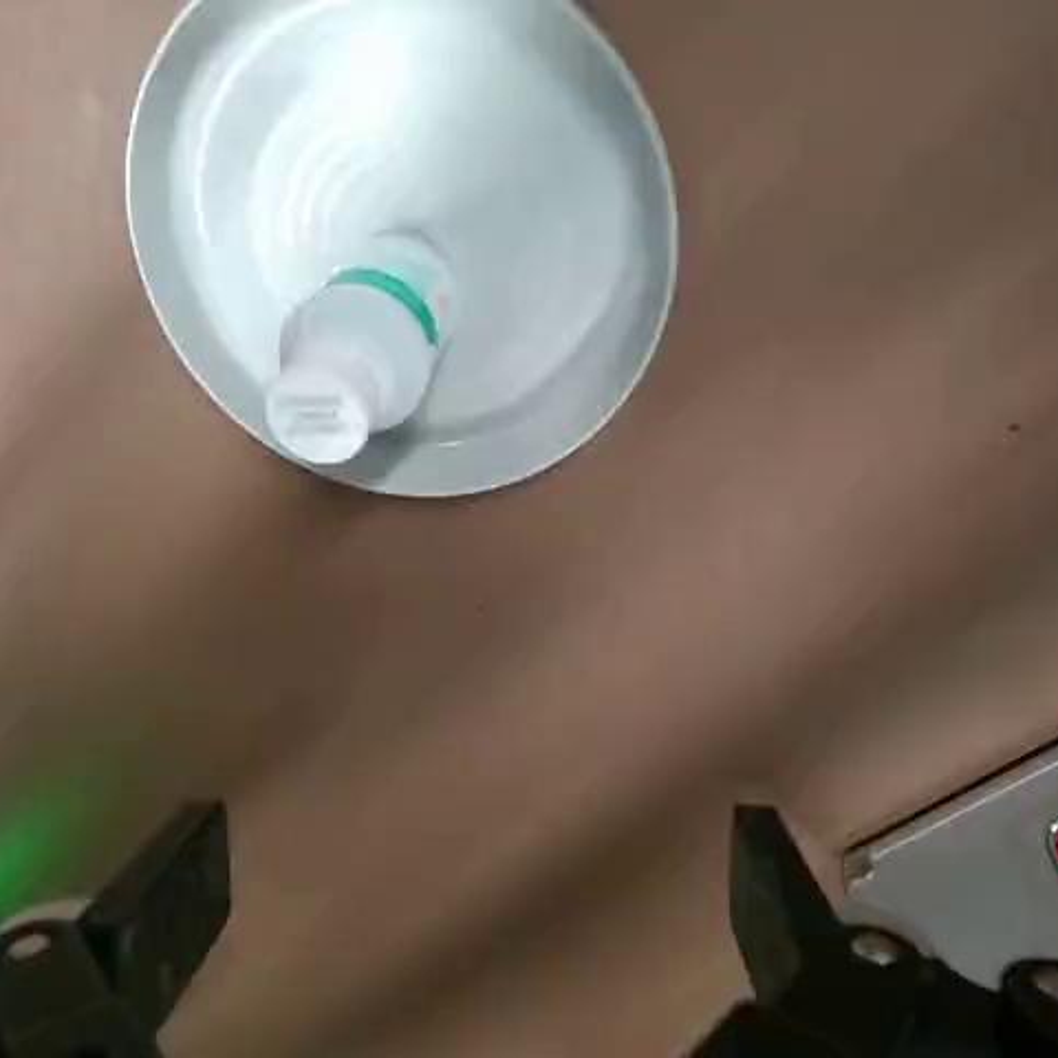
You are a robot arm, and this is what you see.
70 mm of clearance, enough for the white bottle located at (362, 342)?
Yep.
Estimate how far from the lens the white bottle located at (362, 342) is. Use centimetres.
23.5
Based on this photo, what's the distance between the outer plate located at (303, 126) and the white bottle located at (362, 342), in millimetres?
97
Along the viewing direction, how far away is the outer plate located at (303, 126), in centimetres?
28.0
